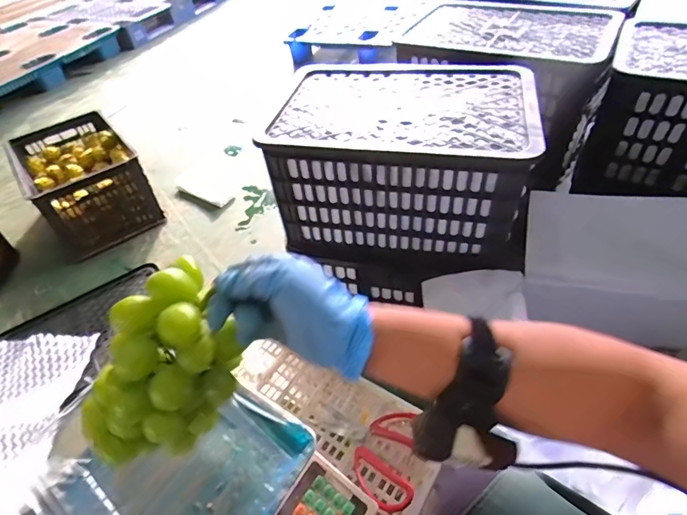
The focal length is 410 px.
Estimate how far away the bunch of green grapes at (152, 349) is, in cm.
32.6
